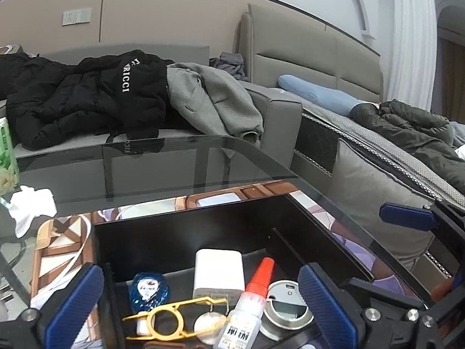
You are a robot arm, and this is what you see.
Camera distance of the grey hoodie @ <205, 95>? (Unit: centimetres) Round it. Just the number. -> 83
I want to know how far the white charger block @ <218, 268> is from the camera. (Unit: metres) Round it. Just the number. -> 0.19
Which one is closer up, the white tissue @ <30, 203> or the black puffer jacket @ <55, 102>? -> white tissue
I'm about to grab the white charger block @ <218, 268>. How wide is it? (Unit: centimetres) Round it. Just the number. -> 4
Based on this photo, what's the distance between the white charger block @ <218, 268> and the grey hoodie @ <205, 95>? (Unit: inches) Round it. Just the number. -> 31
